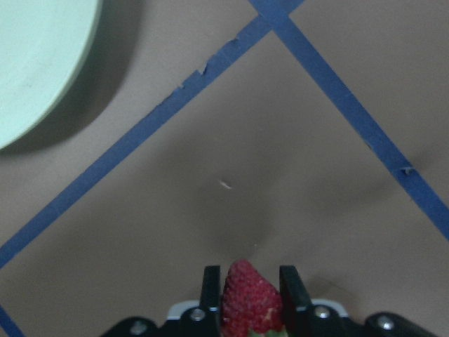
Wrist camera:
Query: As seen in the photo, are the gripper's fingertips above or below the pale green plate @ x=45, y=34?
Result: below
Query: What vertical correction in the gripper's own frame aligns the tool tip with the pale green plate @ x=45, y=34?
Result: 4.9 in up
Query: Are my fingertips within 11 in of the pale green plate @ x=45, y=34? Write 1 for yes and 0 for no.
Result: 1
